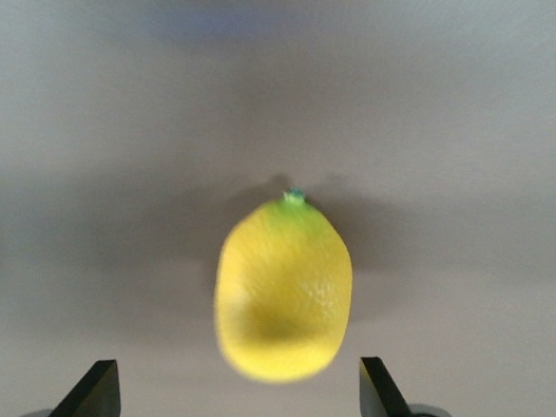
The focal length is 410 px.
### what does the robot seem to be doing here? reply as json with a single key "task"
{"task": "lining up the open gripper to pick up the object in front of it"}

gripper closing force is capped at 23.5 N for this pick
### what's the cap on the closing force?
23.5 N

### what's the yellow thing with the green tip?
a lemon, maybe a fake one

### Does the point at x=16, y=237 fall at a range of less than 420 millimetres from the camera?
Yep.

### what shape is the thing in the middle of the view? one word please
oval

